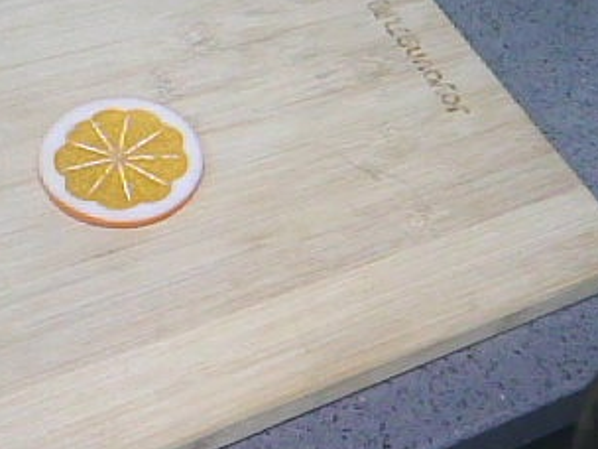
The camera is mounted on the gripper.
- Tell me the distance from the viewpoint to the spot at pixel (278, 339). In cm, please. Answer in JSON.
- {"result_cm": 31.2}
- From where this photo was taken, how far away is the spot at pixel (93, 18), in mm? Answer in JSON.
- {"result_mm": 391}
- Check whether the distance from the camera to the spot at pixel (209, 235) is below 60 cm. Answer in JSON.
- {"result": true}
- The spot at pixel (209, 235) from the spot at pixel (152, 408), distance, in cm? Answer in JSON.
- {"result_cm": 6.8}
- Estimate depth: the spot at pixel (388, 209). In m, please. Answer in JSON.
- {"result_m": 0.349}
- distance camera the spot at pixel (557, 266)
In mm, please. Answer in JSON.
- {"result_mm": 342}
